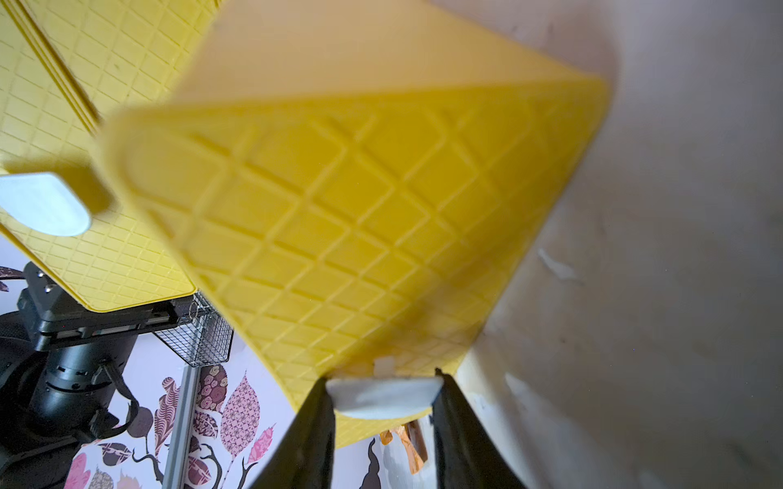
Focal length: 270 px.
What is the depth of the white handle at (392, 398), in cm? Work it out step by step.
Physical span ~ 3.1 cm
Endpoints: (332, 400), (436, 397)
Span in pixels = sqrt((436 - 332)**2 + (400 - 397)**2) = 104 px
Distance = focal length * physical span / span in pixels = 270 * 3.1 / 104 = 8.0 cm
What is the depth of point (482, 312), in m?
0.081
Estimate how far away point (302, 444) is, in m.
0.067
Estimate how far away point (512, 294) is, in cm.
7.3
